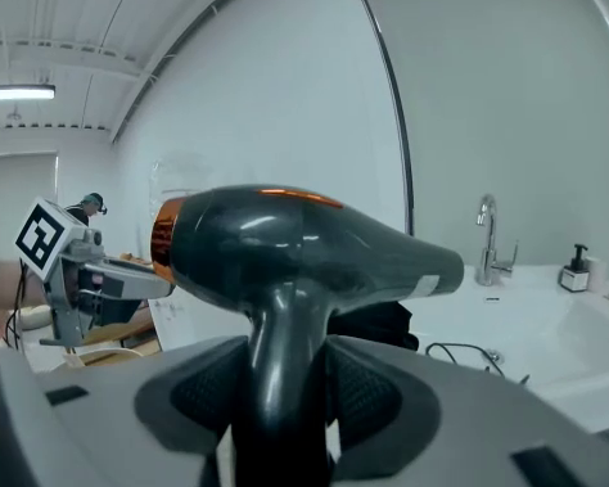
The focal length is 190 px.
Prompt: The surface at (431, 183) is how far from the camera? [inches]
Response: 25.4 in

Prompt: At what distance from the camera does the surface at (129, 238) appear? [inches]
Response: 78.4 in

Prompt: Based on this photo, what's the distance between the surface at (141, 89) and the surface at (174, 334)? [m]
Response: 2.543 m

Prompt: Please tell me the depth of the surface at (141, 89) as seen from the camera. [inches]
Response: 53.1 in

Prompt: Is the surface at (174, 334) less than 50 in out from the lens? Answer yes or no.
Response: yes

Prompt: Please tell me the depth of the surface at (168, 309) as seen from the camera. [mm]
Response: 727 mm

